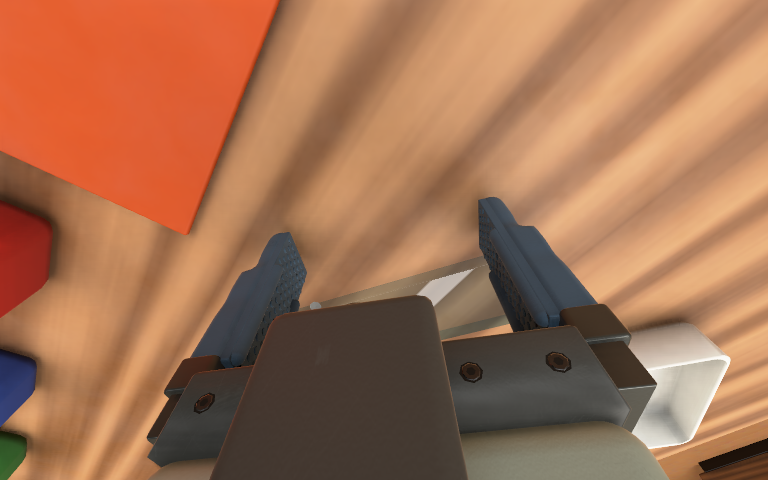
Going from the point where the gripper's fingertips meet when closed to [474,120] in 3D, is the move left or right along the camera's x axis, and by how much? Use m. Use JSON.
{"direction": "right", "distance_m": 0.039}

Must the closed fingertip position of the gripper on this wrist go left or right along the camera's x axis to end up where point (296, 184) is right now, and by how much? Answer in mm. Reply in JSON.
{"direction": "left", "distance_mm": 44}

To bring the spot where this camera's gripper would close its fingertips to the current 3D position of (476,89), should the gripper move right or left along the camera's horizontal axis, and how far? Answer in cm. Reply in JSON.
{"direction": "right", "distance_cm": 3.8}

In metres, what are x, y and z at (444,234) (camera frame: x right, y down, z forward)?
(0.033, -0.003, 0.167)

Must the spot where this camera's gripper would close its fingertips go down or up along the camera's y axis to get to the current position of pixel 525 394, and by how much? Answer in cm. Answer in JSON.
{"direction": "down", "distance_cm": 3.1}

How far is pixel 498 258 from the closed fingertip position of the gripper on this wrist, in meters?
0.058

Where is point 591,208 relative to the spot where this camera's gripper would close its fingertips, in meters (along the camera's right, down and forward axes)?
(0.107, -0.016, 0.000)

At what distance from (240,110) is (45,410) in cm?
33.6

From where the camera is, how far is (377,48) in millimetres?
119

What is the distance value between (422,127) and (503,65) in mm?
39

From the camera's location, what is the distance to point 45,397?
0.828 ft

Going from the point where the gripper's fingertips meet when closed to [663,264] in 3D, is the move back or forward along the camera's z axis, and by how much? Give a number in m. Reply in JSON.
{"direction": "forward", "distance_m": 0.021}

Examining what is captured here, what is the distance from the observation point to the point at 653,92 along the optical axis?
128 millimetres

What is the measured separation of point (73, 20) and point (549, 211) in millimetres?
216

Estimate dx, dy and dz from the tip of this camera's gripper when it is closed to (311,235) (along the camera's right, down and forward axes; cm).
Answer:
(-4.1, -0.2, 0.8)

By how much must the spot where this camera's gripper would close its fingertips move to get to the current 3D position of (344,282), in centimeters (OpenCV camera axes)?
(-2.5, 2.7, 2.7)

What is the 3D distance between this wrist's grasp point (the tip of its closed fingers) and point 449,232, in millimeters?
36

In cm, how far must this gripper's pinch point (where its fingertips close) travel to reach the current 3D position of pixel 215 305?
12.3

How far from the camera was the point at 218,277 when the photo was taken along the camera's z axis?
182mm

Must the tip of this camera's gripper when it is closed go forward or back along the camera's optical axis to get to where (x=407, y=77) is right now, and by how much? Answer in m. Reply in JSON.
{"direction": "back", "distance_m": 0.034}
